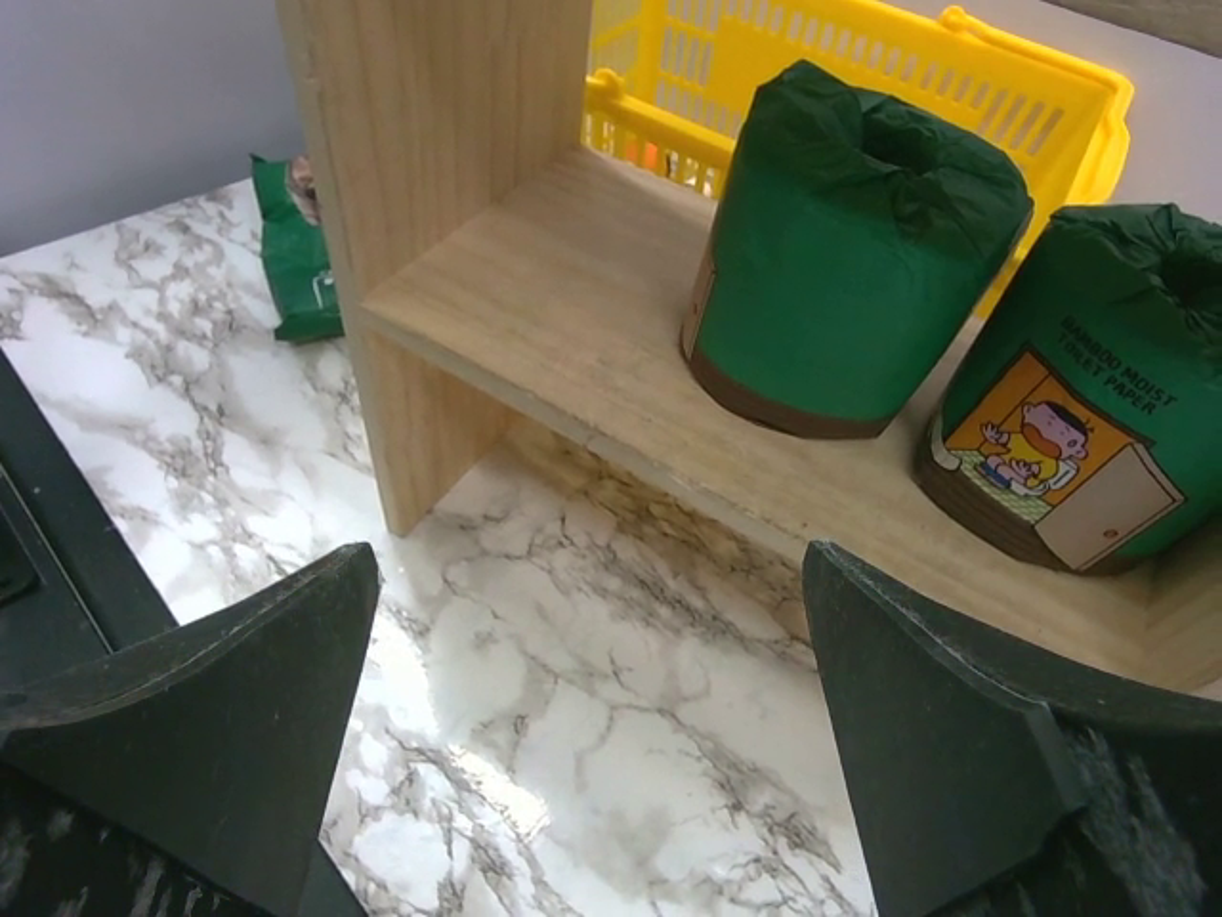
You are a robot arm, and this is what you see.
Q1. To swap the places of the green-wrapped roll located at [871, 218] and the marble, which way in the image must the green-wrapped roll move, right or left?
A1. left

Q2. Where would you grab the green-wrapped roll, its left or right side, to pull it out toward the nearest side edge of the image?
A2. right

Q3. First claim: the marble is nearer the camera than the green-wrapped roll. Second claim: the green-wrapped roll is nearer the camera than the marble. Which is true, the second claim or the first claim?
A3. the second claim

